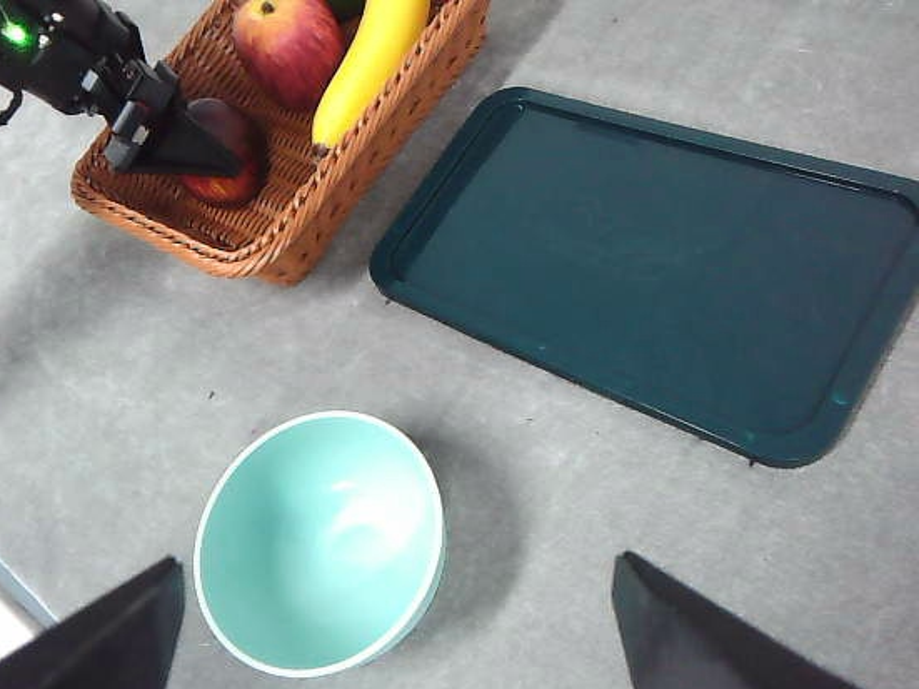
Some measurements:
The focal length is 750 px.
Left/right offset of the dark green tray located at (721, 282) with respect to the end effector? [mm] Right: 162 mm.
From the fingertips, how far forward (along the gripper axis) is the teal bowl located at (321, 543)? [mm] Approx. 231 mm.
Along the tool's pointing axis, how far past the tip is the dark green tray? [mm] Approx. 270 mm.
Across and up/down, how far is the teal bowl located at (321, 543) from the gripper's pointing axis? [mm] Left: 41 mm / down: 139 mm.
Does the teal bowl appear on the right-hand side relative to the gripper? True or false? False.
